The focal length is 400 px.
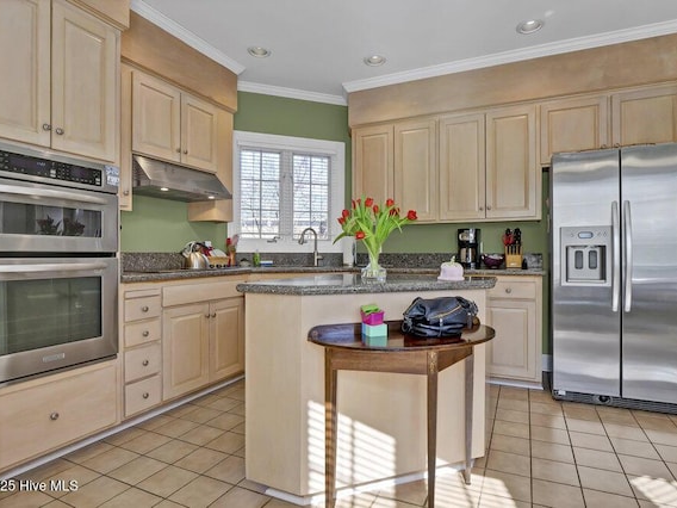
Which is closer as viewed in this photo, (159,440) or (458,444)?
(458,444)

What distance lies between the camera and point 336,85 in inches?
163

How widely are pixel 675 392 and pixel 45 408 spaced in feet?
12.5

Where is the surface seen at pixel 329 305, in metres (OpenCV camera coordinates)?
(-0.04, 0.24, 1.86)

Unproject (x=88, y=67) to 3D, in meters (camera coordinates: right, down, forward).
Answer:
(-1.44, -1.08, 2.38)

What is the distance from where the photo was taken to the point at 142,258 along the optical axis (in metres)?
3.29

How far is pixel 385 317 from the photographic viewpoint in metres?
1.98

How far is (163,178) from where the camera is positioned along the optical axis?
2991mm

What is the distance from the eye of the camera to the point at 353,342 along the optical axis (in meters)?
1.59

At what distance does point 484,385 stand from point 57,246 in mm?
2363

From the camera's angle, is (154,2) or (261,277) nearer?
(154,2)

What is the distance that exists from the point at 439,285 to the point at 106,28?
2486mm

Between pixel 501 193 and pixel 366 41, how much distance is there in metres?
1.74

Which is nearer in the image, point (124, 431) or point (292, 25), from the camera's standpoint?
point (124, 431)

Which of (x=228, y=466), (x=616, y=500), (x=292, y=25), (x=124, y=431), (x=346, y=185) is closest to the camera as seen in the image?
(x=616, y=500)

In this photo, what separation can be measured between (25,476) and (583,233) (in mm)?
3693

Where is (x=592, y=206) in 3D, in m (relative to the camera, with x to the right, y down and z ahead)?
(1.86, -0.34, 2.89)

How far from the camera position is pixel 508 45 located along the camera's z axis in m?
3.35

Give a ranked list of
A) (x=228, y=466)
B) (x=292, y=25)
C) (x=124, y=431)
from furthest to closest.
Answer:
(x=292, y=25) > (x=124, y=431) > (x=228, y=466)

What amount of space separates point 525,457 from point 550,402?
3.24 feet

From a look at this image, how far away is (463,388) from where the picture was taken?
2.04 m

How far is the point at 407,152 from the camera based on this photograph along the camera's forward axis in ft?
13.0

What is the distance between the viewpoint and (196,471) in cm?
211
